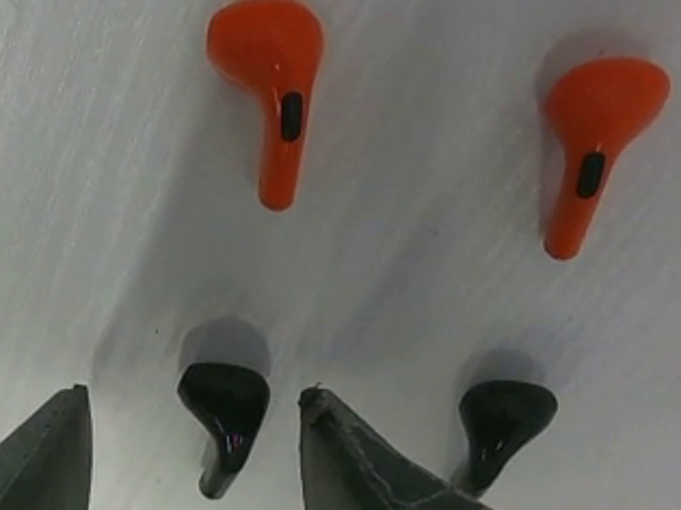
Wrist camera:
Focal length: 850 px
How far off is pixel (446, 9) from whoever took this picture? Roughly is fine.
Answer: 0.13 metres
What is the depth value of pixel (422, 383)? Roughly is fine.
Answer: 0.16 metres
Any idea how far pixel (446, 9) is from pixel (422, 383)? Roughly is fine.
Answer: 0.07 metres
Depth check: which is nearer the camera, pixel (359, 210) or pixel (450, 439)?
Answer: pixel (359, 210)
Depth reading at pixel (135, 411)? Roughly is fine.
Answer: 0.15 metres
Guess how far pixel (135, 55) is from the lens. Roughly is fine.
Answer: 0.12 metres
